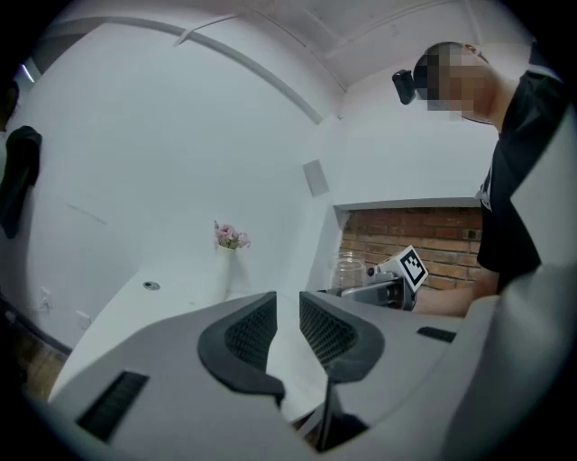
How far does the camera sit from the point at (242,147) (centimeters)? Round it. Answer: Approx. 62 centimetres.
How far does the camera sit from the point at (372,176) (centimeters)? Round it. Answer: Approx. 69 centimetres.
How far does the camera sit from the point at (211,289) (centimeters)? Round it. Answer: Approx. 47 centimetres.
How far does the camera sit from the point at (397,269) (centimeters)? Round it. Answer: Approx. 19 centimetres.
